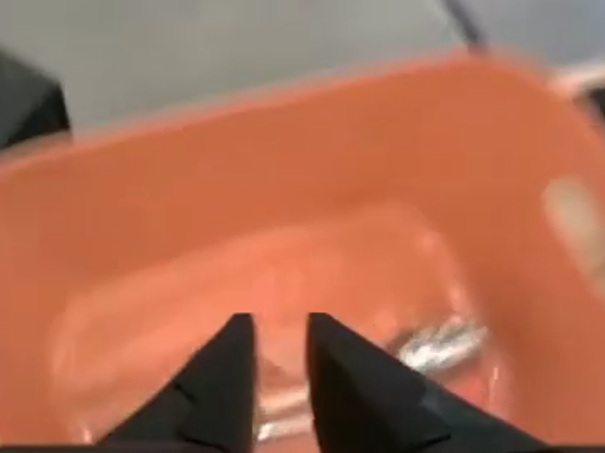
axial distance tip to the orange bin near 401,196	21.6 centimeters
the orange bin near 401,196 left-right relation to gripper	right
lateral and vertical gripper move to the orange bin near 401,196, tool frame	9.0 centimeters right, 2.7 centimeters down
